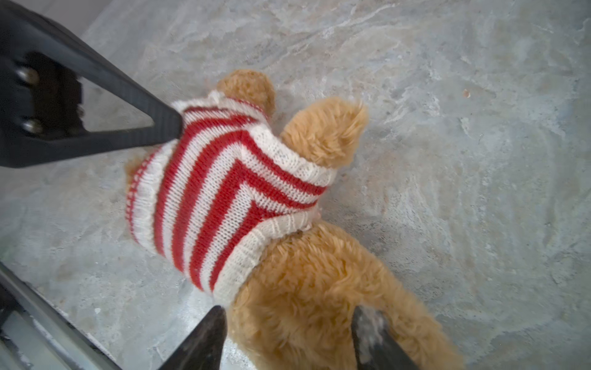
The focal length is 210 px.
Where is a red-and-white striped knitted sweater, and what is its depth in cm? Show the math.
Location: (224, 190)
Edge pixels: (169, 260), (269, 127)
Size in pixels = sqrt((269 - 169)**2 + (260 - 127)**2) = 166 px
Real size ~ 10.2 cm
Distance = focal length * real size / size in pixels = 210 * 10.2 / 166 = 12.9 cm
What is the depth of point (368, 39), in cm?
30.0
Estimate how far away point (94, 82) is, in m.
0.10
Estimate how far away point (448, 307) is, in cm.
17.9
